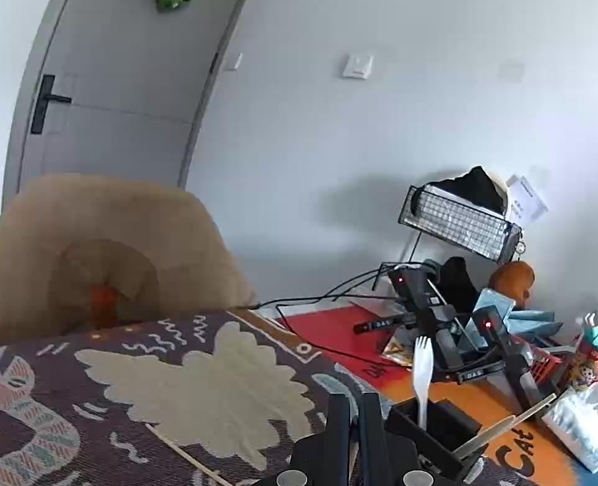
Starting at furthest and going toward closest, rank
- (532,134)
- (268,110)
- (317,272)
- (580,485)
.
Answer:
(268,110)
(317,272)
(532,134)
(580,485)

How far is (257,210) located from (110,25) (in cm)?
101.9

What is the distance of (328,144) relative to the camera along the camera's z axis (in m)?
1.20

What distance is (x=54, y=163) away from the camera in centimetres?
130.3

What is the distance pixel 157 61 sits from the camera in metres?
1.45

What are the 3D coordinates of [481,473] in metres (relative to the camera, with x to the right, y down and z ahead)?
(0.209, 0.264, 0.346)

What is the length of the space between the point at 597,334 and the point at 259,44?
1.57 m

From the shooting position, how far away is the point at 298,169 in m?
1.28

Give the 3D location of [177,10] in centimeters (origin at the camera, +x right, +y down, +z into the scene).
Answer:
(-55.8, -103.9, 139.7)

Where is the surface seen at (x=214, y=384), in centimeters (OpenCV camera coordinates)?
(-10.2, 16.1, 41.8)

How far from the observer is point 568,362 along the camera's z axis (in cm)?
60.2

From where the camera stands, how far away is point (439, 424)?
265 mm

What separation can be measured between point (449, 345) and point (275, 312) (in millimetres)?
308

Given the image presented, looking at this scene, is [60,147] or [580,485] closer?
[580,485]

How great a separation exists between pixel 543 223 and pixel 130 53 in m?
1.59

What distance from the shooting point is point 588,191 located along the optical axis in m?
0.68

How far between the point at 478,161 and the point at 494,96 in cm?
18.4

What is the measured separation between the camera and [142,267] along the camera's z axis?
65.0cm

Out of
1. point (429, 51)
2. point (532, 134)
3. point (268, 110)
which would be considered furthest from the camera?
point (268, 110)

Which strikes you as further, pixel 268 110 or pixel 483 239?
pixel 268 110

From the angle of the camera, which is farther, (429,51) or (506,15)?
(429,51)

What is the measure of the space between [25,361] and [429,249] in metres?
0.90

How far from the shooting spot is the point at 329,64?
121.0 centimetres
